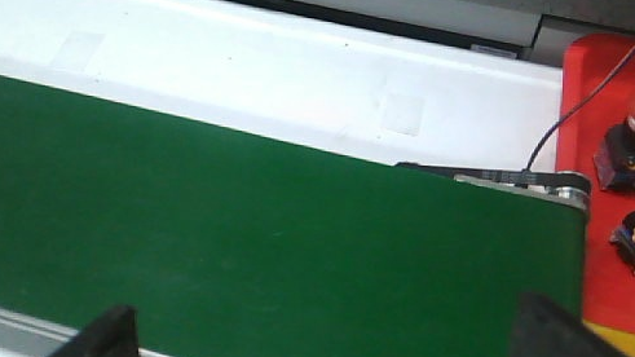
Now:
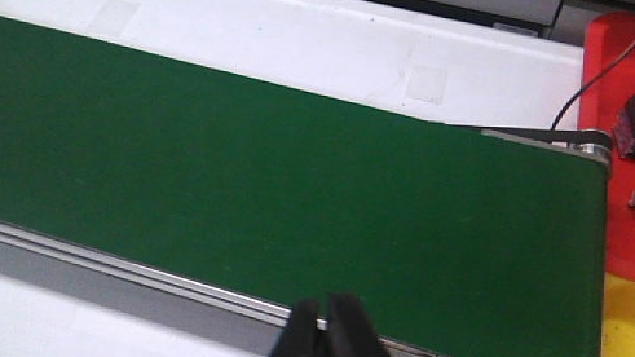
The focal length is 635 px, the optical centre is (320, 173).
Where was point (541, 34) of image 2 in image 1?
[520, 55]
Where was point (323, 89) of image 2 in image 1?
[296, 123]
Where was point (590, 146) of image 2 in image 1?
[567, 190]
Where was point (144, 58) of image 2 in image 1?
[102, 106]
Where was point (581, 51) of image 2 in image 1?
[560, 74]
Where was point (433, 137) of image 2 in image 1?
[405, 186]
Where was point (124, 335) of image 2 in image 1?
out of view
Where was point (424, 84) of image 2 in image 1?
[400, 114]
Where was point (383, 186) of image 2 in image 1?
[352, 243]
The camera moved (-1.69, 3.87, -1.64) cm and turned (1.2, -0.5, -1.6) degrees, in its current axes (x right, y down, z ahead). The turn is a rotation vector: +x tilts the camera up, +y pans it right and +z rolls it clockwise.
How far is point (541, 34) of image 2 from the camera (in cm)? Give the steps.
Match in image 1: (520, 55)
Lens distortion: small
Without the rotation = (520, 55) rotated by (-1.2, 0.5, 1.6) degrees = (528, 74)
Disparity in y = 74 - 34 = 40 px
Pixels from centre = 74 - 173 = -99 px
Depth = (focal length * move down - pixels from centre * move ahead) / disparity = (635 * 3.87 - (-99) * (-1.64)) / 40 = (2457.45 - 162.36) / 40 = 2295.09 / 40 = 57.4 cm
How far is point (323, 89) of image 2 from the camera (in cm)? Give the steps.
Match in image 1: (296, 123)
Lens distortion: small
Without the rotation = (296, 123) rotated by (-1.2, 0.5, 1.6) degrees = (303, 136)
Disparity in y = 136 - 89 = 47 px
Pixels from centre = 136 - 173 = -37 px
Depth = (focal length * move down - pixels from centre * move ahead) / disparity = (635 * 3.87 - (-37) * (-1.64)) / 47 = (2457.45 - 60.68) / 47 = 2396.77 / 47 = 51.0 cm
